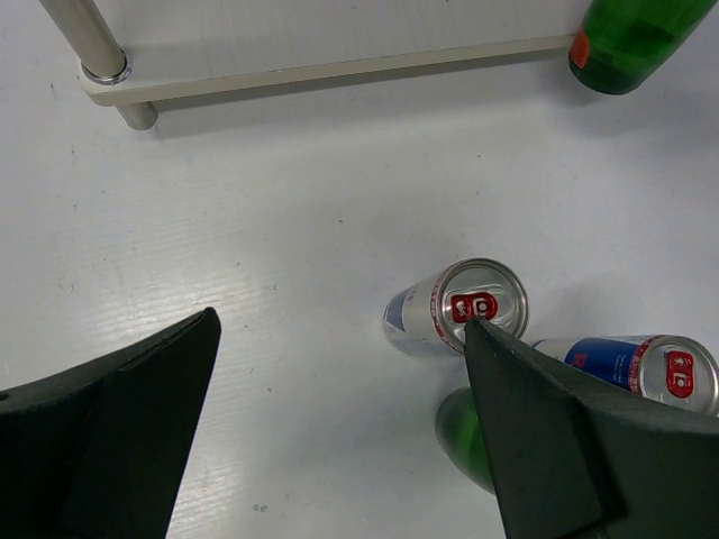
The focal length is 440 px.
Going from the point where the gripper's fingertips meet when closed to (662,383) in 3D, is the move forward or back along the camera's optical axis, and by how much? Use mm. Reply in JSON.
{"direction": "forward", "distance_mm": 86}

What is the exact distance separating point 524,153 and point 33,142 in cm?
40.3

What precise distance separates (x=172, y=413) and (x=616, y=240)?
0.404 metres

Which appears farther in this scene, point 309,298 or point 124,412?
point 309,298

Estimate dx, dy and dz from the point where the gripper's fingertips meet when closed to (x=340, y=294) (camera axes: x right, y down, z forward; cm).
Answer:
(-0.7, 0.0, 20.0)

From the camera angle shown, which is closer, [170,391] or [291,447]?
[170,391]

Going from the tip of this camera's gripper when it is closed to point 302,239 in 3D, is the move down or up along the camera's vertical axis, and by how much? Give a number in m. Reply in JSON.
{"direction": "up", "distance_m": 0.044}

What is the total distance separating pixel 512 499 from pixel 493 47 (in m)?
0.333

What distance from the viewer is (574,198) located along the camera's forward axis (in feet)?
1.298

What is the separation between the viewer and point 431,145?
382mm

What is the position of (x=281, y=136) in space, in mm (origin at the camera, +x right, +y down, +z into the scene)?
(-63, -112, 363)

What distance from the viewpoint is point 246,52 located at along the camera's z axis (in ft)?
0.986

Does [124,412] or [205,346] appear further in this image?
[205,346]

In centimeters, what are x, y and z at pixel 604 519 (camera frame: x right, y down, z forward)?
(4.0, 4.0, 7.0)

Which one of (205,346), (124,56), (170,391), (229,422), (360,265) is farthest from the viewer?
(360,265)

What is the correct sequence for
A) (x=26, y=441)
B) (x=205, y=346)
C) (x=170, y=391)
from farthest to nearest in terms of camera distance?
(x=205, y=346), (x=170, y=391), (x=26, y=441)

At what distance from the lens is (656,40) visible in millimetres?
296

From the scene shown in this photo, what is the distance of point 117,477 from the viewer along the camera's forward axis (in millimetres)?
88

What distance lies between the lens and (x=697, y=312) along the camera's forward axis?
39.6 cm

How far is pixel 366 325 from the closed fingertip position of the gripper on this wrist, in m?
0.201

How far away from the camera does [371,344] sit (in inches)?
13.65

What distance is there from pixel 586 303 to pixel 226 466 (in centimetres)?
32.3

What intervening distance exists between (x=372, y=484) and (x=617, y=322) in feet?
0.824

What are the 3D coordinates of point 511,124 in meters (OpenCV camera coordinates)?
(0.140, -0.135, 0.397)

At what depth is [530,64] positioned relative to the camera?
41.0 cm

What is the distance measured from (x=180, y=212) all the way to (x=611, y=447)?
33.5 cm

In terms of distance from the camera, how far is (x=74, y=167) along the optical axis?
33.4 cm
